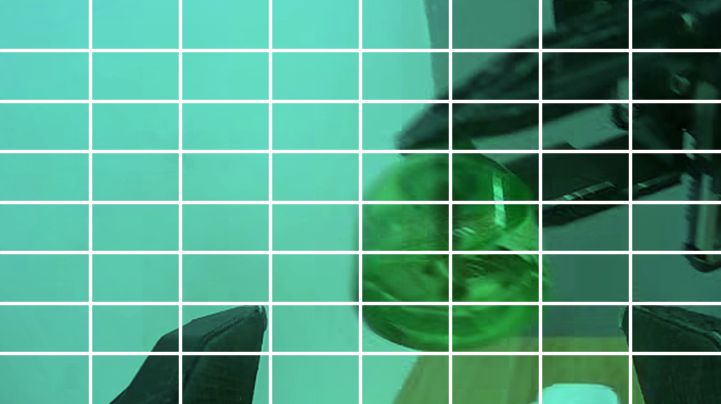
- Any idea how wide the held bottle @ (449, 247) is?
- ~4.3 centimeters
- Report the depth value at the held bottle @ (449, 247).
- ~11.7 centimeters
